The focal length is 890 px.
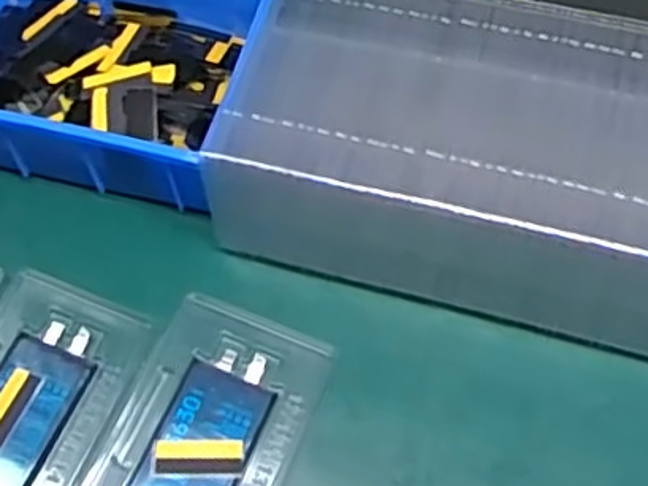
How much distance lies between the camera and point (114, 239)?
475mm

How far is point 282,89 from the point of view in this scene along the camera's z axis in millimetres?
417

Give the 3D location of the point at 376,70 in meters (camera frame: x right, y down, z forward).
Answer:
(0.025, -0.083, 0.422)

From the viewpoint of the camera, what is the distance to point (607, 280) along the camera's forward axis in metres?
0.399

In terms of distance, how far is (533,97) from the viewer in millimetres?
414

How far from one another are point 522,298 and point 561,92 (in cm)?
9.7

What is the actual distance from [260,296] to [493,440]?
0.131 m

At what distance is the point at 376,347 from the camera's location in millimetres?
445

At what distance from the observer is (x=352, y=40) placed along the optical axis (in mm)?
432

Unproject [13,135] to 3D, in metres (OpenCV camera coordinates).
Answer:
(-0.166, -0.058, 0.465)

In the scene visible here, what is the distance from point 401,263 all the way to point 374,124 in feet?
0.218

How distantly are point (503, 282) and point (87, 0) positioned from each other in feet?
1.012

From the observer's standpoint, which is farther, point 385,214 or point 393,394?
point 393,394

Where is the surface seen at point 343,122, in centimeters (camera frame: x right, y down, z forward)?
(0.8, -5.6, 40.6)

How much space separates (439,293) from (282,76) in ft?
0.420

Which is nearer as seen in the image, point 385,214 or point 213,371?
point 385,214

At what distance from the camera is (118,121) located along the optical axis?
0.483 m

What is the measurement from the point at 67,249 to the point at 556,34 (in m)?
0.274

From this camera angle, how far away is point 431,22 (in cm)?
43.5

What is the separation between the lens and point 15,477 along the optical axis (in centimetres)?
41.3
